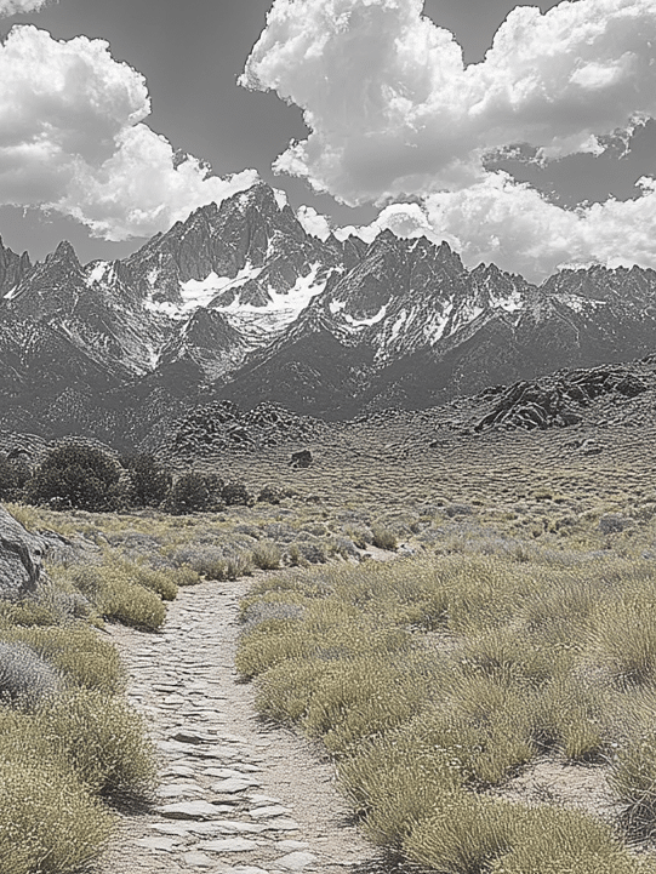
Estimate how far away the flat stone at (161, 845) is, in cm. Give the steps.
Edges: (135, 841), (181, 845)
True span ≈ 33.9 cm
Span in the image = √((181 − 135)² + (845 − 841)²) = 46 px
Focal length ≈ 800 px
Depth = focal length × true span / span in the image = 800 × 33.9 / 46 = 589.6 cm
